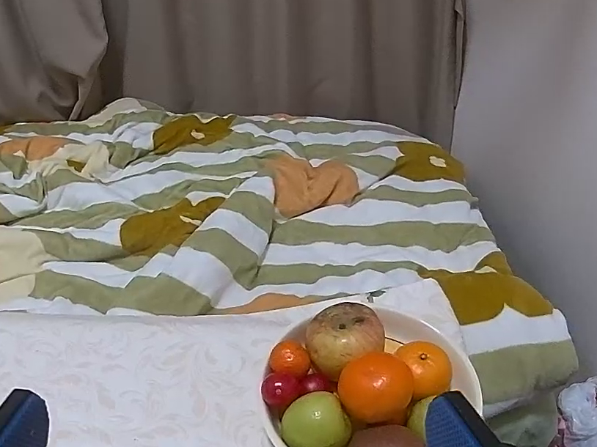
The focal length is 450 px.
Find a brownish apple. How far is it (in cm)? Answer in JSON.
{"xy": [344, 338], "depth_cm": 36.2}
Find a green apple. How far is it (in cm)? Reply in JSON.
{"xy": [315, 422], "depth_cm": 31.6}
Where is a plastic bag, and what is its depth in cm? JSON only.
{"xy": [590, 415], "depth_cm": 58.8}
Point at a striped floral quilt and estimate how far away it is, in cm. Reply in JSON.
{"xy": [124, 231], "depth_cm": 85.4}
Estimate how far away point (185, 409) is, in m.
0.389
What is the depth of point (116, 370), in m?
0.424
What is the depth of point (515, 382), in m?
0.522
